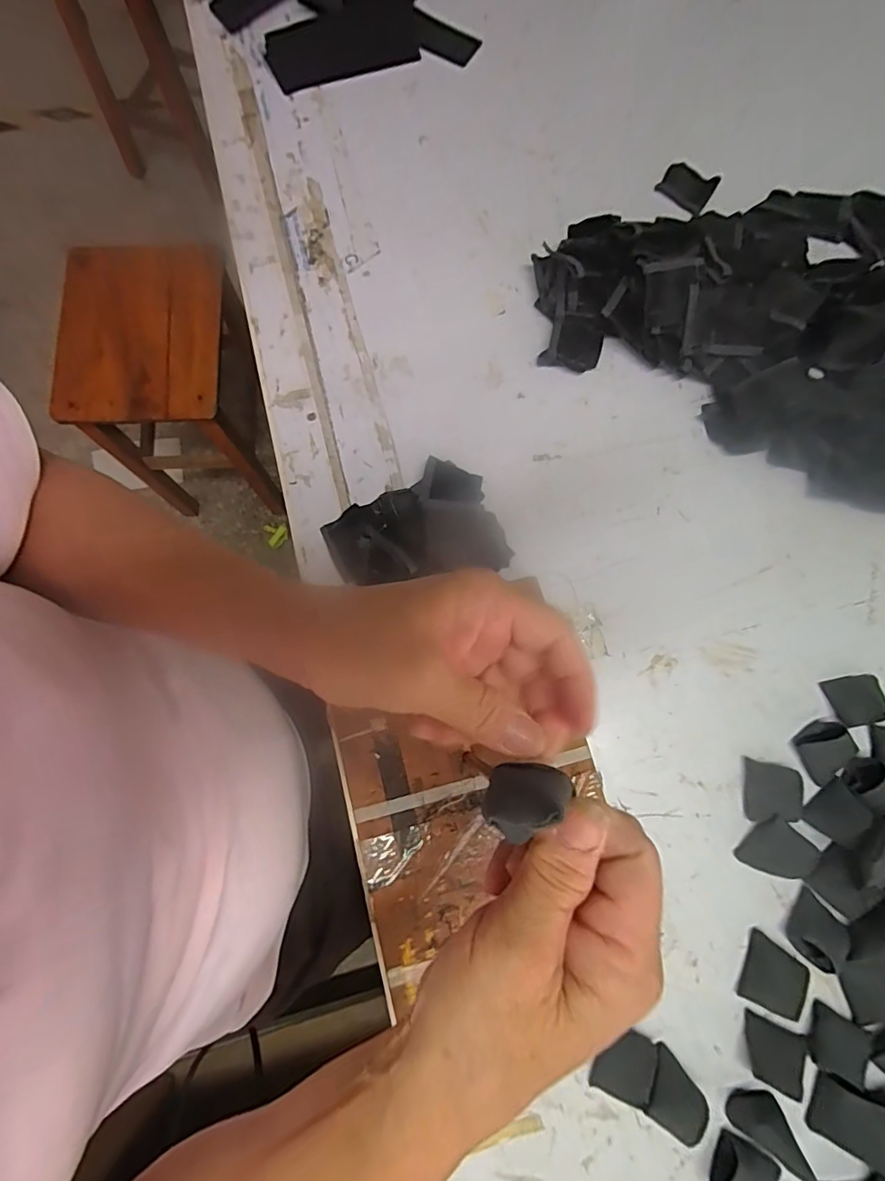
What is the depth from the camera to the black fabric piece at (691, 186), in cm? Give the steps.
Edges: (665, 172), (710, 199)
True size parallel to the image plane: about 5.3 cm
Apparent size = sqrt((710 - 665)^2 + (199 - 172)^2) = 52 px
Focal length: about 510 px
Distance = focal length * true size / apparent size = 510 * 5.3 / 52 = 52.0 cm
